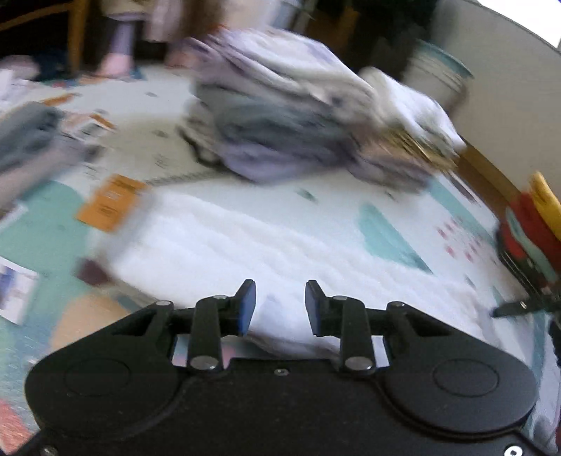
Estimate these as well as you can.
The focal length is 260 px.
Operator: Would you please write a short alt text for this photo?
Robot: A black gripper faces a pale cloth on a patterned surface, with piles of fabric behind it.
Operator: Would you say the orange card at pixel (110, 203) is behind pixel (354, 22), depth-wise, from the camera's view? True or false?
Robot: false
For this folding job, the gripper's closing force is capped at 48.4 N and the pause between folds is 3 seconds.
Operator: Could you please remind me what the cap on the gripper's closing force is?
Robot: 48.4 N
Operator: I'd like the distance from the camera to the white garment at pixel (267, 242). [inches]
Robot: 9.7 inches
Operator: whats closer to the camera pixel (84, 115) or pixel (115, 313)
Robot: pixel (115, 313)
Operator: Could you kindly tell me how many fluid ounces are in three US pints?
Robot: Three US pints contain 48 US fluid ounces.
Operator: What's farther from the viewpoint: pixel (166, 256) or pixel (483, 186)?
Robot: pixel (483, 186)
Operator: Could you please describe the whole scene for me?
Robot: A black two-fingered gripper is in the foreground, in front of a pale cloth lying on a colourful patterned surface. Stacks of grey and white fabric sit further back, with more fabric at the left and some red and yellow items at the right edge. A few small orange and white flat items are also scattered on the left side.
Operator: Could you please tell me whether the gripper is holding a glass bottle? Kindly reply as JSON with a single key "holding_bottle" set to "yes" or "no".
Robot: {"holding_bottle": "no"}
